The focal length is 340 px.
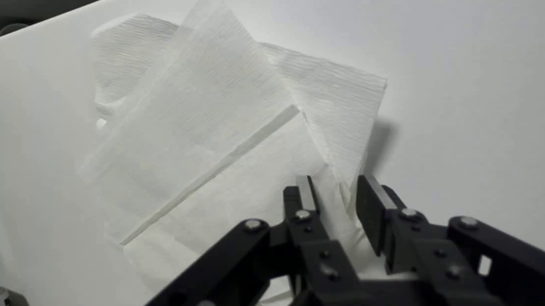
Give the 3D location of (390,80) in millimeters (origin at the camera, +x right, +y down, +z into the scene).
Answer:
(57, -35, 164)

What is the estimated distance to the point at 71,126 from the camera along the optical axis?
29.2 cm

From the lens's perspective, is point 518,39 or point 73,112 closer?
point 518,39

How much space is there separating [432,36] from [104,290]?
0.339m

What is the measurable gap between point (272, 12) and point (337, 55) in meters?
0.045

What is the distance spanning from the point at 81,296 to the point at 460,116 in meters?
0.375

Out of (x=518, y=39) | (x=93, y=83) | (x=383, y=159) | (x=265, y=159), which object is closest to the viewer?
(x=518, y=39)

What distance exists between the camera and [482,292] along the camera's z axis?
7.9cm

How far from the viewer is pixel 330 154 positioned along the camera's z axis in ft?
0.591

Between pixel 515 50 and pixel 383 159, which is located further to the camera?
pixel 383 159

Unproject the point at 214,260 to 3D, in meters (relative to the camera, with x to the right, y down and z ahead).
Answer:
(-0.017, 0.033, 0.102)

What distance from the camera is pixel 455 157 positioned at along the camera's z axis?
15.7 centimetres

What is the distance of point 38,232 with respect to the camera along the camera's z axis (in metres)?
0.357

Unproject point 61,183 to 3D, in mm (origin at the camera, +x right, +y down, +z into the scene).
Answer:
(-200, 29, 318)

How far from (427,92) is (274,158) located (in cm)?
8.5

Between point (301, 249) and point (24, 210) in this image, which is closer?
point (301, 249)

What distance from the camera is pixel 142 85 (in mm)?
230

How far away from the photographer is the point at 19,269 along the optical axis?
0.397 m

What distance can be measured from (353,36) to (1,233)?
45.7 centimetres

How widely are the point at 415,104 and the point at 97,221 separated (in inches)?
10.91

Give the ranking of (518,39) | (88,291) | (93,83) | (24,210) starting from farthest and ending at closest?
(24,210), (88,291), (93,83), (518,39)

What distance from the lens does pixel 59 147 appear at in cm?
30.8

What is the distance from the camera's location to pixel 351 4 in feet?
0.544
